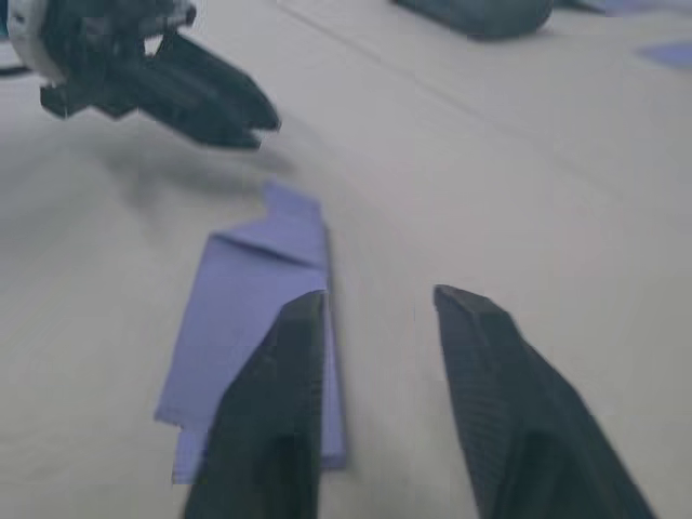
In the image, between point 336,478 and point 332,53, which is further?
point 332,53

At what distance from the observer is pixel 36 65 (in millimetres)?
196

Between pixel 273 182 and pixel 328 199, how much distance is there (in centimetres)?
3.4

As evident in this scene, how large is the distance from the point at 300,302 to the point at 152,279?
13.3 centimetres

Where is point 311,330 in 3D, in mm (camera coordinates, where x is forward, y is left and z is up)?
(75, 6, -13)

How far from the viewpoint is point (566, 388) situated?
6.5 cm

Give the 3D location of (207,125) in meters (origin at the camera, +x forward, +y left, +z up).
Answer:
(0.202, 0.066, 0.062)

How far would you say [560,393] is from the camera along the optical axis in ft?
0.212

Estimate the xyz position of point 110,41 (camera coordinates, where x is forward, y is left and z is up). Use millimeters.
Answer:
(188, 105, 96)

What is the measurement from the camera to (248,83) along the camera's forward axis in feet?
0.711

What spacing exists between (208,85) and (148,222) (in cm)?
7.6

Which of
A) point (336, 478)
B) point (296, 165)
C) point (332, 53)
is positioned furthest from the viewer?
point (332, 53)

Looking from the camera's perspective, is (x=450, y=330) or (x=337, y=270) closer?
(x=450, y=330)

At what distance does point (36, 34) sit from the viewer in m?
0.187

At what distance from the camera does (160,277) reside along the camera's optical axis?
19.6 cm

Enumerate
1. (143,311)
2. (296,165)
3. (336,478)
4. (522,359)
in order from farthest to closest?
1. (296,165)
2. (143,311)
3. (336,478)
4. (522,359)

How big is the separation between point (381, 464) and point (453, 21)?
42.7 centimetres

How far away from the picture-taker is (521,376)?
6.5 cm

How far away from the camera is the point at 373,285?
192 millimetres

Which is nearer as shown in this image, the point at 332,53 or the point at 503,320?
the point at 503,320

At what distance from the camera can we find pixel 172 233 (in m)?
0.215

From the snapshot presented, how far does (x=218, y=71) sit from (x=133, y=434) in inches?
6.72

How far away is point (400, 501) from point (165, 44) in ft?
0.753
